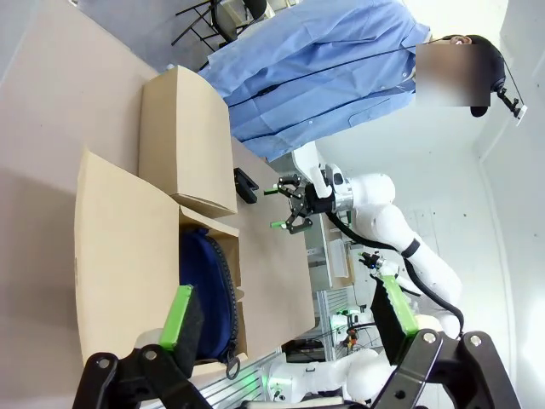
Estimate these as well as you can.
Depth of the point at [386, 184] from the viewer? 0.78 meters
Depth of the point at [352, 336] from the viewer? 2.24 meters
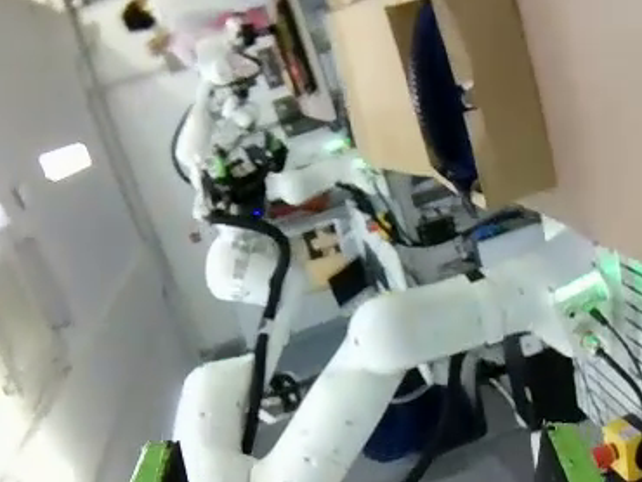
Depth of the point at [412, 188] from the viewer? 2.46 meters
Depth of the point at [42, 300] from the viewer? 3.01 meters
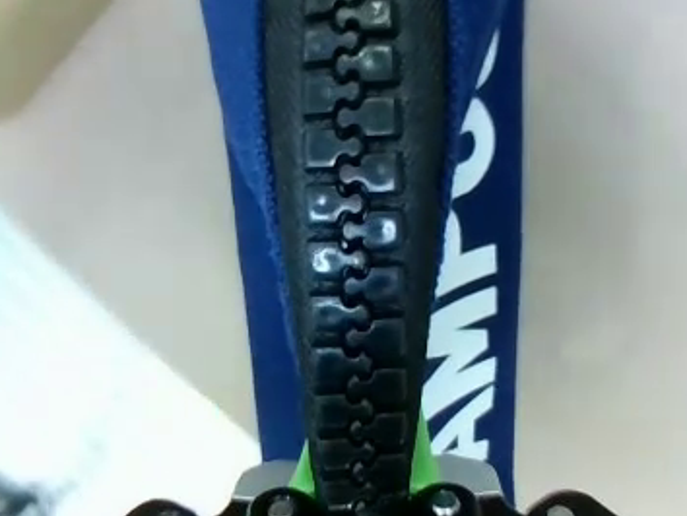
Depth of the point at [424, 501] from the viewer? 0.11 meters
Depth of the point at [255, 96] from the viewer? 0.10 meters
